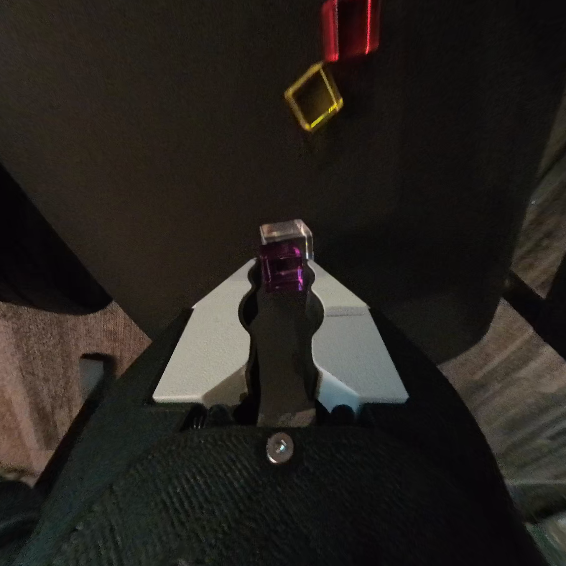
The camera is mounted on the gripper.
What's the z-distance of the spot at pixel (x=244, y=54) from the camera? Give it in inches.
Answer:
It's about 5.7 in away.
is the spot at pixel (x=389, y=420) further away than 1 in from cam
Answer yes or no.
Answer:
Yes.
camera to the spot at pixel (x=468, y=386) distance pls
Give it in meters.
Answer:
1.287 m from the camera.
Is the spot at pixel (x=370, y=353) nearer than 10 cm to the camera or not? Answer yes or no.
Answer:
Yes.
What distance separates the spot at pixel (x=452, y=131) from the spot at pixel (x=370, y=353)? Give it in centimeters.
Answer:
My estimate is 21.6 cm.
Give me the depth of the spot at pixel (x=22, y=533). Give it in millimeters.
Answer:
Depth: 256 mm.
